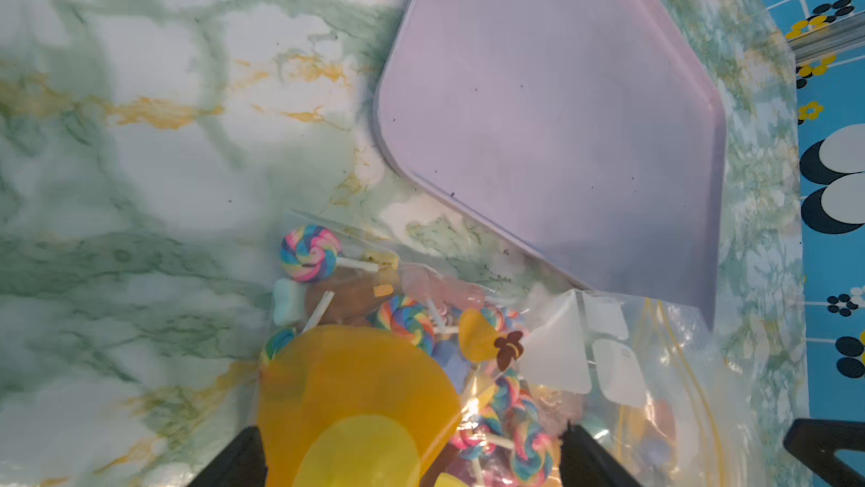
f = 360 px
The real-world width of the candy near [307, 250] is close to 2.6 centimeters.
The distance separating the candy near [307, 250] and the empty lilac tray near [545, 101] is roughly 19.9 centimeters.
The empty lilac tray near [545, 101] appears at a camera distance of 26.1 centimeters.
